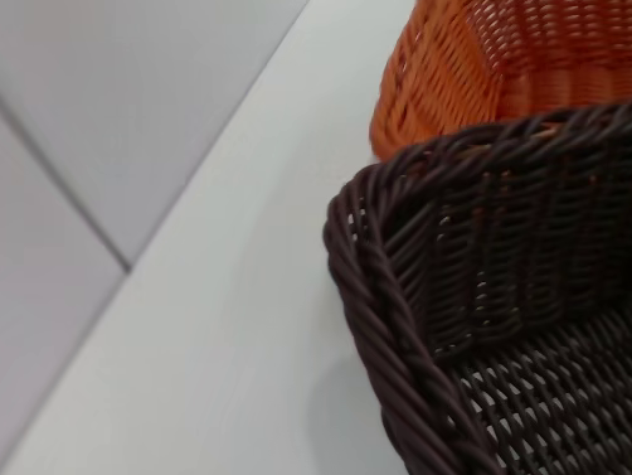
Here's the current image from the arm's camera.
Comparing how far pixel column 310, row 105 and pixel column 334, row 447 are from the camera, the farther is pixel column 310, row 105.
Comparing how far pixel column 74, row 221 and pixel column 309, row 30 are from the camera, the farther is pixel column 309, row 30.
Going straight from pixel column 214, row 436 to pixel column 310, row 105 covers 10.5 in.
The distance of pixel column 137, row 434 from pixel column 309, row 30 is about 14.1 in.
